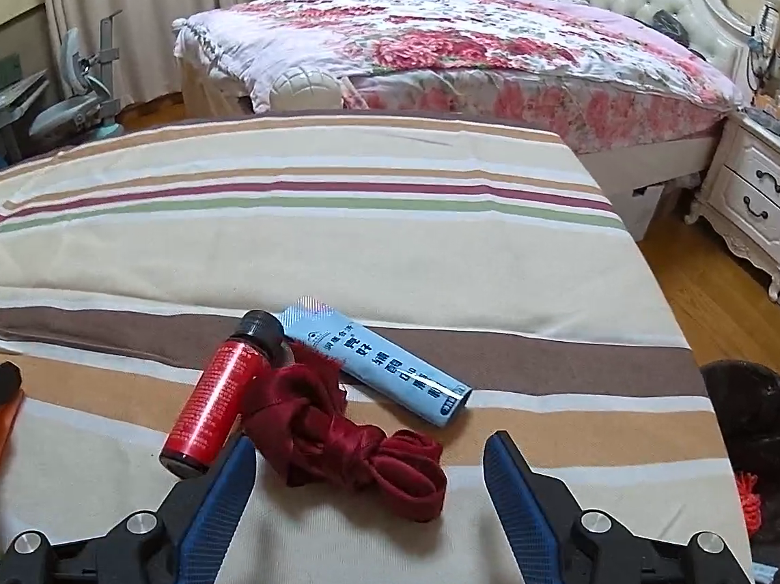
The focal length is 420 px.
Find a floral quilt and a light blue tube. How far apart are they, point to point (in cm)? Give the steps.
Floral quilt: at (472, 44), depth ≈ 59.2 cm
Light blue tube: at (384, 367), depth ≈ 15.7 cm
Difference in the image plane ≈ 54.6 cm
Depth difference = 59.2 - 15.7 = 43.5 cm
Total distance = √(difference in the image plane² + depth difference²) = √(54.6² + 43.5²) = 69.8 cm
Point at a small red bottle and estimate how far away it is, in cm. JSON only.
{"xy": [212, 398], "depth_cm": 13.6}
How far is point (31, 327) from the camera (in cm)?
18.6
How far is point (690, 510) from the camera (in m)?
0.119
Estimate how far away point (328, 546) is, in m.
0.123
